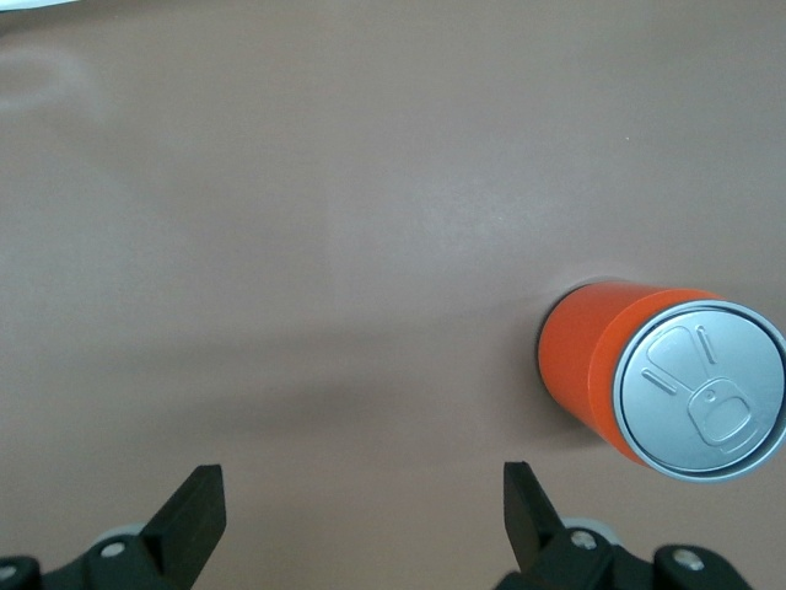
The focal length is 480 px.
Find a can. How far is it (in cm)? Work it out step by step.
Position in the image: (672, 371)
Endpoints: (653, 467), (672, 287)
Size in pixels = √((672 − 653)² + (467 − 287)²) = 181 px
Real size ≈ 16.5 cm
Distance from the camera = focal length × real size / size in pixels = 480 × 16.5 / 181 = 43.8 cm
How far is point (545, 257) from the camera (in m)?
0.604
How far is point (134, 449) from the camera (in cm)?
62.7
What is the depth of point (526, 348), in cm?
61.4
